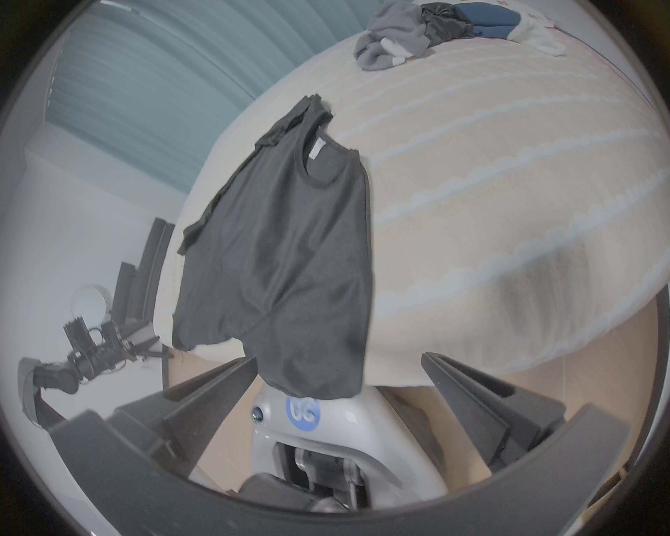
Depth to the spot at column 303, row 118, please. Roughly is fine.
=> 10 inches
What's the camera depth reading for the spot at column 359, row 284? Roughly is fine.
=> 6 inches
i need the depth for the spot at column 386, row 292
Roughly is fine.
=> 5 inches
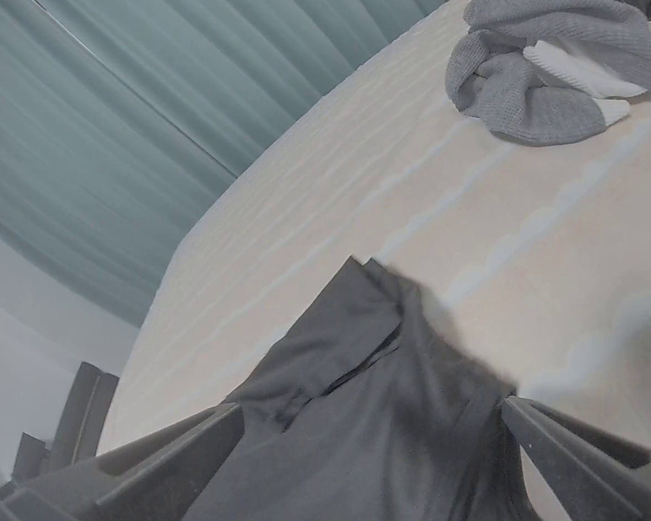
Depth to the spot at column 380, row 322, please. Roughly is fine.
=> 7 inches
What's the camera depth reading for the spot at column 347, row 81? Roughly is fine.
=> 32 inches
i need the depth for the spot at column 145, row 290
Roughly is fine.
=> 75 inches
